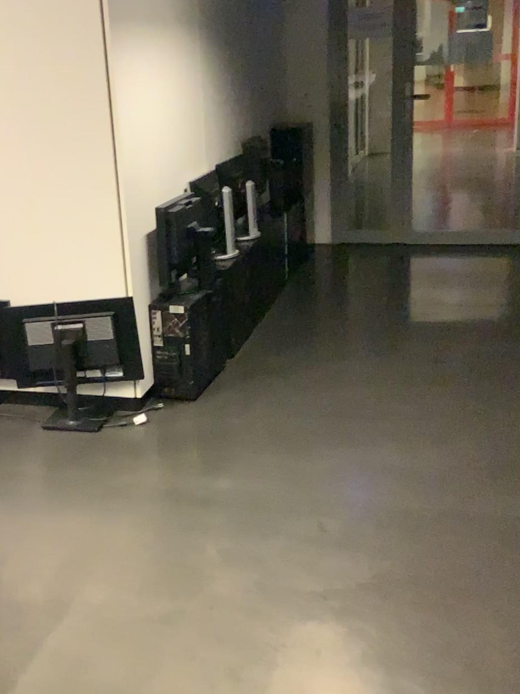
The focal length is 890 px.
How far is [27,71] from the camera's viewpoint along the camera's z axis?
3367 mm

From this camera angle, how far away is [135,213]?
11.7 feet

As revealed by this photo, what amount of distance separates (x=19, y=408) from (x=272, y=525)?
1493 mm

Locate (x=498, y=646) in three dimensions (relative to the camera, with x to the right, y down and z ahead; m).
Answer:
(0.60, 0.75, 2.27)

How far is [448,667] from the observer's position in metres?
2.20

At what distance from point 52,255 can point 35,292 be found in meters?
0.19

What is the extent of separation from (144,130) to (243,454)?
1.39m

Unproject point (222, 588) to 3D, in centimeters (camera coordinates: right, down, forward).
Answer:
(-11, 69, 254)

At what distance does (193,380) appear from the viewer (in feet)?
12.6

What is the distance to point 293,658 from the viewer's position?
88.1 inches

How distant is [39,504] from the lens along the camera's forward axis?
119 inches

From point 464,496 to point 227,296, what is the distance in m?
1.89

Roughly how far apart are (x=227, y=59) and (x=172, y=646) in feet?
11.0

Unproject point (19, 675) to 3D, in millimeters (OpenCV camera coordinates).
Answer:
(-598, 814, 2203)

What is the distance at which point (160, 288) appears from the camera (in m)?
3.79

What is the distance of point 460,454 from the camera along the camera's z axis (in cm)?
328

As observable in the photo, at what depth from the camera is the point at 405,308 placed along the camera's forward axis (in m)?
4.91
